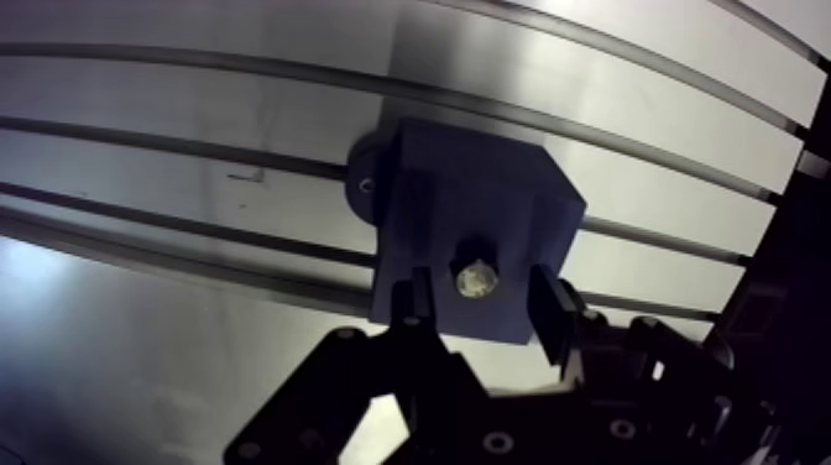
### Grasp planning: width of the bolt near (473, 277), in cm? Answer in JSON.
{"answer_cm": 1.6}

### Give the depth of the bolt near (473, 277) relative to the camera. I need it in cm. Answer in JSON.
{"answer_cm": 17.9}

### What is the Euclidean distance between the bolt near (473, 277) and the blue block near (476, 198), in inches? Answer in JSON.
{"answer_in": 1.2}

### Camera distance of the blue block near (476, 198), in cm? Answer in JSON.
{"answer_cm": 17.3}

